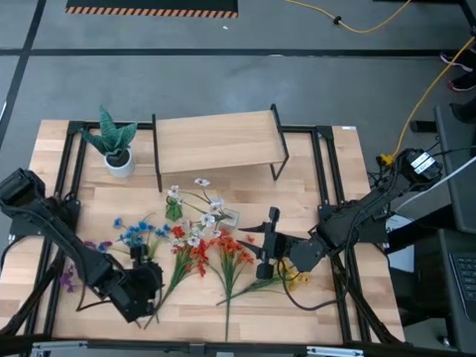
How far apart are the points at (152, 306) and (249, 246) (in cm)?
29.2
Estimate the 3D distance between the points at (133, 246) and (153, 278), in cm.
12.3
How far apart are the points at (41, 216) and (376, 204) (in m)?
0.721
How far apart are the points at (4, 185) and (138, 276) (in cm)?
36.6
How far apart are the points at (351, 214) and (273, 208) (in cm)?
18.1
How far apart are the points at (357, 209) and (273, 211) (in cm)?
19.3
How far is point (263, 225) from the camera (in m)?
0.813
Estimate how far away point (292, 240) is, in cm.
78.1
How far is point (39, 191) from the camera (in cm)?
66.8
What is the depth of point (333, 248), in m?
0.747
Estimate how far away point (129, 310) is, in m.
0.687
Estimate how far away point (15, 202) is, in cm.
67.6
